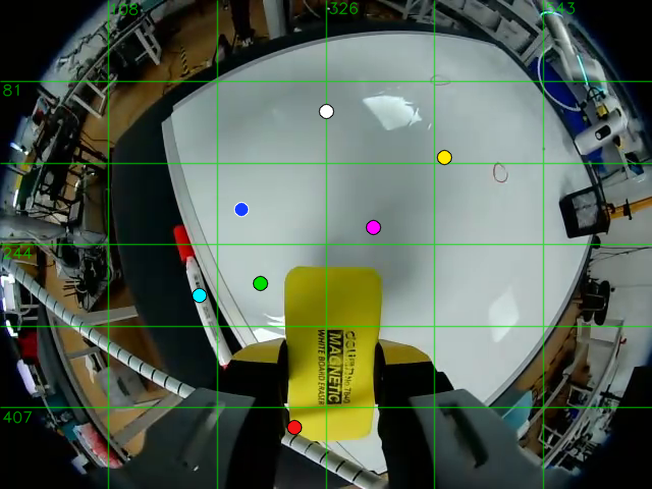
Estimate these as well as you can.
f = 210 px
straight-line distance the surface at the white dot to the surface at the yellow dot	140 mm.
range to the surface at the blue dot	187 mm.
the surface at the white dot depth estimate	201 mm.
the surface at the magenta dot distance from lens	189 mm.
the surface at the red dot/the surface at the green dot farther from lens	The surface at the green dot.
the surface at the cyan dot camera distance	173 mm.
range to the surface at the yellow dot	200 mm.
